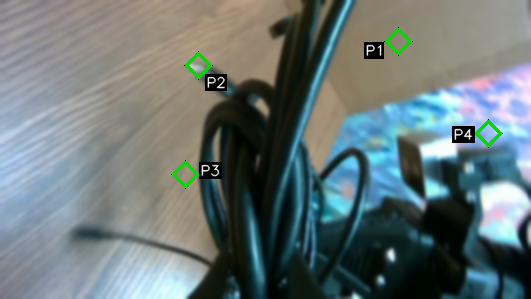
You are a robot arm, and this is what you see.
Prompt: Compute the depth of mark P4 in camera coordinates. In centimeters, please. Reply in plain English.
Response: That's 68.8 centimeters.

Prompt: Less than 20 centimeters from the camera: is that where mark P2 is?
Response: no

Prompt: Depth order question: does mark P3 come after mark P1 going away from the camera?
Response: no

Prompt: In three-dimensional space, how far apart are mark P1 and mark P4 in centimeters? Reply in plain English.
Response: Around 34.0 centimeters, point to point.

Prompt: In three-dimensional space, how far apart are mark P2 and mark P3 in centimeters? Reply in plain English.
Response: Approximately 19.4 centimeters.

